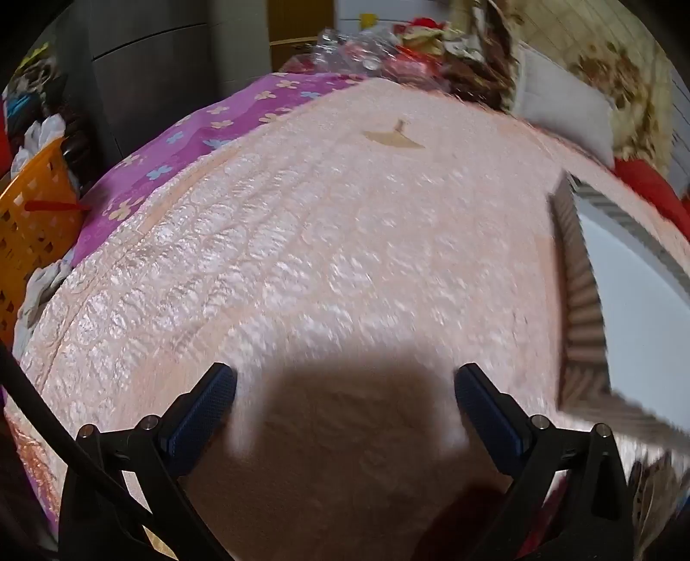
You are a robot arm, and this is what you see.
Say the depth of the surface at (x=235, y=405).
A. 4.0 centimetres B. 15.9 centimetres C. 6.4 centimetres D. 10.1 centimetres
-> D
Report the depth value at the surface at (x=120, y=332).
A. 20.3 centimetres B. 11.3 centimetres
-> B
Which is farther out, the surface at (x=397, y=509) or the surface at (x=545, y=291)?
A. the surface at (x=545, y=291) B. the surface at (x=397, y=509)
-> A
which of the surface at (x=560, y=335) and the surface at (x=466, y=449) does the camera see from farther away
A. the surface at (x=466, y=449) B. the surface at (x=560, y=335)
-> B
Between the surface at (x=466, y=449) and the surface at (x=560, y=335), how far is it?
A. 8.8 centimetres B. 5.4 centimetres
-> A
